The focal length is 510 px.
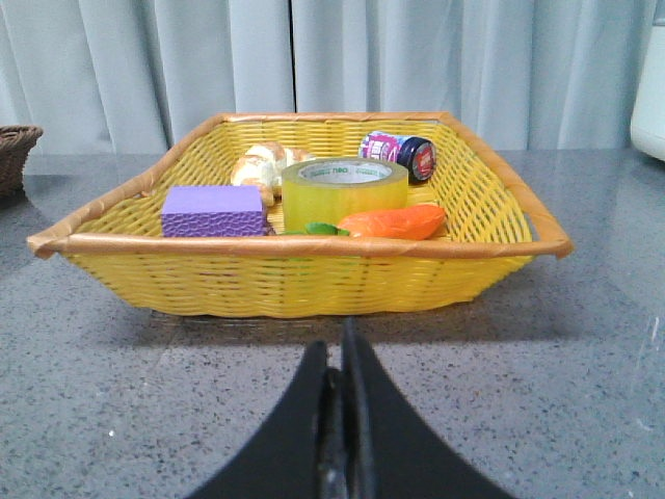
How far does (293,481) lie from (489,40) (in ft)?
2.38

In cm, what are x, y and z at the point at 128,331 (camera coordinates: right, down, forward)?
(-12.7, 5.9, 32.4)

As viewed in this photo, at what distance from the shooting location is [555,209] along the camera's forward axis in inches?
20.12

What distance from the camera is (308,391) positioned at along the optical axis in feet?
0.29

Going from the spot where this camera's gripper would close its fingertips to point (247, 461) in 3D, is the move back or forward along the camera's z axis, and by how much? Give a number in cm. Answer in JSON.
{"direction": "back", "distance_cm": 4.7}

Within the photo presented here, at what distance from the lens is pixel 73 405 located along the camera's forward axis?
0.26 meters

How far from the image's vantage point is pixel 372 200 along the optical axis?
1.308ft

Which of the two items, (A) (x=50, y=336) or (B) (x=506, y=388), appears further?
(A) (x=50, y=336)

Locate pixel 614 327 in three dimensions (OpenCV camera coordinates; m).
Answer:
(0.173, 0.055, 0.313)

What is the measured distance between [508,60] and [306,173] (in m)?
0.40

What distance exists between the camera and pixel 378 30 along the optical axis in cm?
70.7

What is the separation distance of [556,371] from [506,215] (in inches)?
4.31

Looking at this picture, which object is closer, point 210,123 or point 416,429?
point 416,429

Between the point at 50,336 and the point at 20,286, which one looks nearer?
the point at 50,336

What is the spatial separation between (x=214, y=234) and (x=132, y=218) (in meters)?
0.09

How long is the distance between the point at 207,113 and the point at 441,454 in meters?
0.75

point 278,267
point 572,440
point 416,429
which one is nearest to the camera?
point 416,429

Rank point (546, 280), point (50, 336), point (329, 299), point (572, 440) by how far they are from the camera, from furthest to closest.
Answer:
point (546, 280), point (50, 336), point (329, 299), point (572, 440)

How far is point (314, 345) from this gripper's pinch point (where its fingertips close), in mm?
13

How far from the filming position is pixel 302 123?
60.9cm

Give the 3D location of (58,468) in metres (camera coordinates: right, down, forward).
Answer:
(-0.118, 0.100, 0.224)

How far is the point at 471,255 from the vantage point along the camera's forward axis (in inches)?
10.57

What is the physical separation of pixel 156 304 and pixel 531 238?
224 mm

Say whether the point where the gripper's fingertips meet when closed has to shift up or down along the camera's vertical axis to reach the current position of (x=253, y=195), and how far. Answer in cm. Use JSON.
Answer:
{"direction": "up", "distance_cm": 5.9}

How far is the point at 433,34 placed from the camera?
0.69 metres

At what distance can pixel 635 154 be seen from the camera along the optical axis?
71.3 centimetres

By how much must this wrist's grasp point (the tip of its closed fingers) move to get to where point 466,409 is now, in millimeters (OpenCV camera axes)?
(64, 52, 135)
